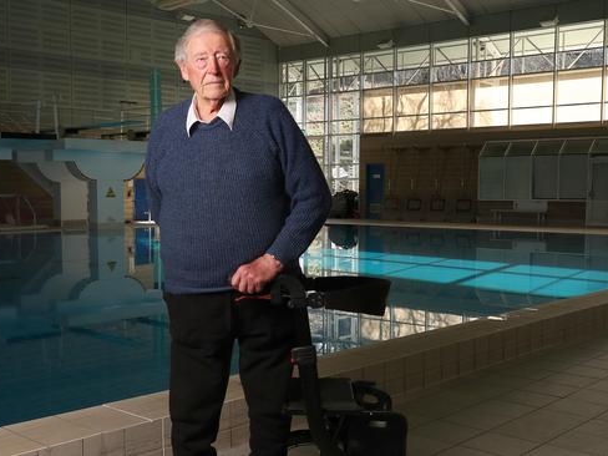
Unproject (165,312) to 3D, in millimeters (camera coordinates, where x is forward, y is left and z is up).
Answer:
(7247, 1415, -857)

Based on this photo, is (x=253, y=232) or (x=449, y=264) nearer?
(x=253, y=232)

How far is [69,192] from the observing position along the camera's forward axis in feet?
68.3

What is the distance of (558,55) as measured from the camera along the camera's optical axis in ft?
70.4

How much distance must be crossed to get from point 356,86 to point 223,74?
2465cm

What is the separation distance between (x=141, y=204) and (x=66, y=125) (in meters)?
4.12

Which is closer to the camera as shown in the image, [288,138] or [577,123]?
[288,138]

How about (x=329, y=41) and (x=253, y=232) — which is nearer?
(x=253, y=232)

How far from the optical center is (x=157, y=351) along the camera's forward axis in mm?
5508

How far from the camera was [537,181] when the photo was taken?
2108 centimetres

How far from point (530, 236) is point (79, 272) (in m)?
11.3

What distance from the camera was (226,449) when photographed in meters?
2.92

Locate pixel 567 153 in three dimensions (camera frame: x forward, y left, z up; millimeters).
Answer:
(20582, -7641, 2150)

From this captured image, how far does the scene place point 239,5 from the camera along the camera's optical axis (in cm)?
2479

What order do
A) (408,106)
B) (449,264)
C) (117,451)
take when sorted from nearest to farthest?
(117,451) < (449,264) < (408,106)

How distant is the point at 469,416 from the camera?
3.34m

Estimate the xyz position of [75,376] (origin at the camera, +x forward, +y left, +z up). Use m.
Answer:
(4.77, 1.53, -1.00)

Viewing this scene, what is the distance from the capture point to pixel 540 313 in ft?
16.4

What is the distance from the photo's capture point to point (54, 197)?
2085 cm

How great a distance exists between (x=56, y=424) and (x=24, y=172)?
2104cm

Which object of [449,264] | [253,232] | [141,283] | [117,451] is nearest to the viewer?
[253,232]

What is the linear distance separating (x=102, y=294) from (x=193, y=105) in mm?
6940

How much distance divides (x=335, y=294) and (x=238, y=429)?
1.27 m
